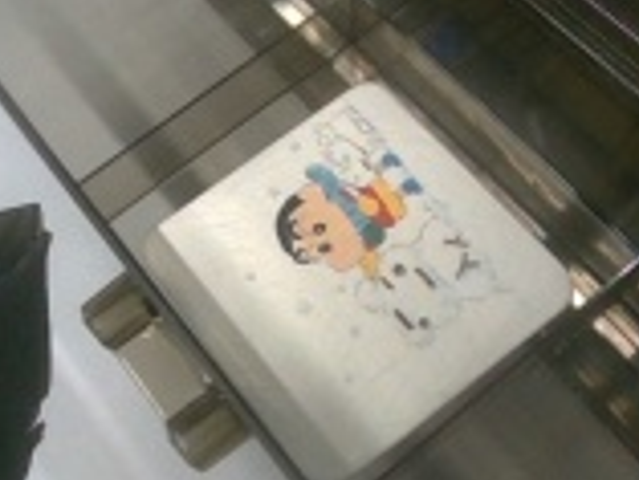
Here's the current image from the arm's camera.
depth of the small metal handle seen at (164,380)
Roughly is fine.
141 millimetres
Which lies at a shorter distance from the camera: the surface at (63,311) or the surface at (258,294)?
the surface at (258,294)
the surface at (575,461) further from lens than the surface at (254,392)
yep
